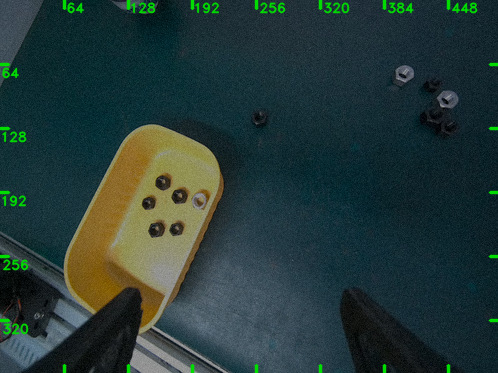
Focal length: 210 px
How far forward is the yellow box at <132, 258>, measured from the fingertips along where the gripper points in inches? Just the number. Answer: 7.4
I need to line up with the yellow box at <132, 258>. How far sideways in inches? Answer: left by 6.6
